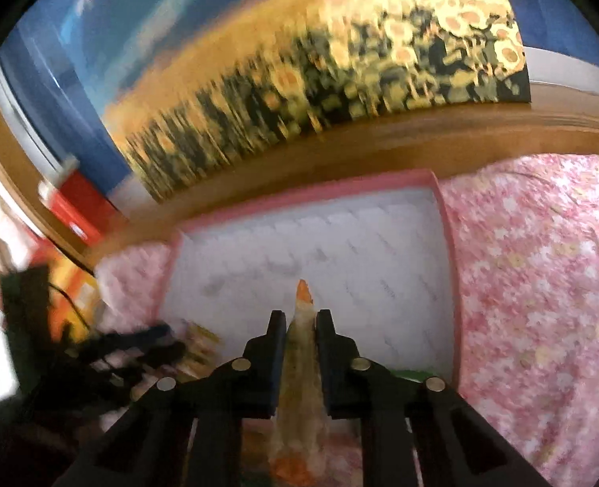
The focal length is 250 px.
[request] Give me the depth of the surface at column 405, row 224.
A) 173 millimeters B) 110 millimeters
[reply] A
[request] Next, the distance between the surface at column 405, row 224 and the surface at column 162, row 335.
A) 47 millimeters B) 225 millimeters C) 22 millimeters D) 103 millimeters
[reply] B
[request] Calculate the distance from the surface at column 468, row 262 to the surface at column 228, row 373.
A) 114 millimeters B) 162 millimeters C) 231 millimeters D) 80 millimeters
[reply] B
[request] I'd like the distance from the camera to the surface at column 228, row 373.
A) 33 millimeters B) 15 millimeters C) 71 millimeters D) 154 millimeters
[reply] C
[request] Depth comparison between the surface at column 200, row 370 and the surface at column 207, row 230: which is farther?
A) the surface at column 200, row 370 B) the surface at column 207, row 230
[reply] B
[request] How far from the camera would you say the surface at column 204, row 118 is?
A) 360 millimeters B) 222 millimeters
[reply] B
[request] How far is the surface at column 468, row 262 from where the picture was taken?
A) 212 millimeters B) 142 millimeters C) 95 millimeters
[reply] B
